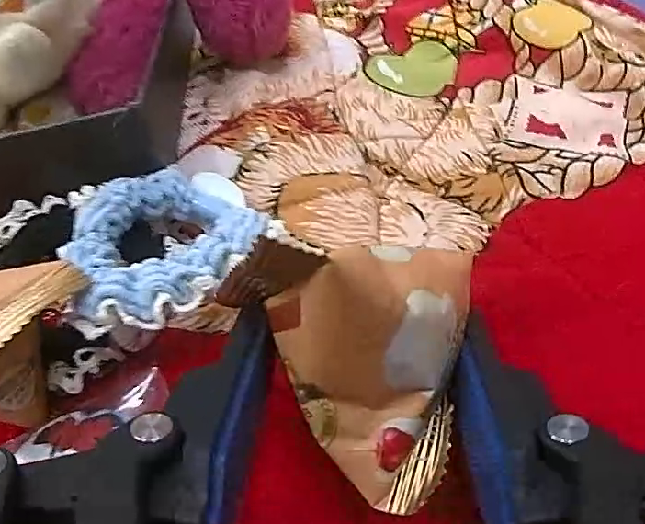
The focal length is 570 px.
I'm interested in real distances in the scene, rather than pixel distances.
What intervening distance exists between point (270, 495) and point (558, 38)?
0.627 ft

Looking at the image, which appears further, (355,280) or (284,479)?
(284,479)

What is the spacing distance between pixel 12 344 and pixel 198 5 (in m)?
0.148

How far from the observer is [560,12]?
0.201m

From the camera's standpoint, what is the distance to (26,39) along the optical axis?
0.159m

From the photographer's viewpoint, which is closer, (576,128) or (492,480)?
(492,480)

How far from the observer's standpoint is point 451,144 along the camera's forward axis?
7.38 inches

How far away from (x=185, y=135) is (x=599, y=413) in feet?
0.552

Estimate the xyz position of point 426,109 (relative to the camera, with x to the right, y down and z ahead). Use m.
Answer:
(0.039, -0.056, 0.201)

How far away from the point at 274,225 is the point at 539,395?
99 millimetres

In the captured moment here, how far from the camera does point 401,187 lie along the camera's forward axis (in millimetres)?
182

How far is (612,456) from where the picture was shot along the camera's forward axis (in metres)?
0.067

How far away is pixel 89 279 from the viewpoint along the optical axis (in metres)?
0.135

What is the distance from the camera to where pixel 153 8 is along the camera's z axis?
7.38 inches

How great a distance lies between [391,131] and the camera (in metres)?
0.197

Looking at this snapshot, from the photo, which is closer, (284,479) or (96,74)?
(284,479)

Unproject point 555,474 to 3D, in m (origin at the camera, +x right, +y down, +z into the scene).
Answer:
(0.031, 0.030, 0.069)
